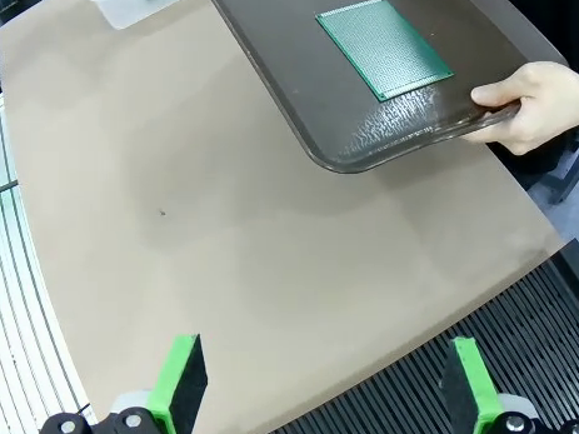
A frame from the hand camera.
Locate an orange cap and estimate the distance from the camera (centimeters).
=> I don't see the orange cap anywhere in the frame.
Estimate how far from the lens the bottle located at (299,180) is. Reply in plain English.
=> I don't see the bottle anywhere in the frame.
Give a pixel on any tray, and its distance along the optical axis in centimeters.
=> (281,23), 43.7 centimetres
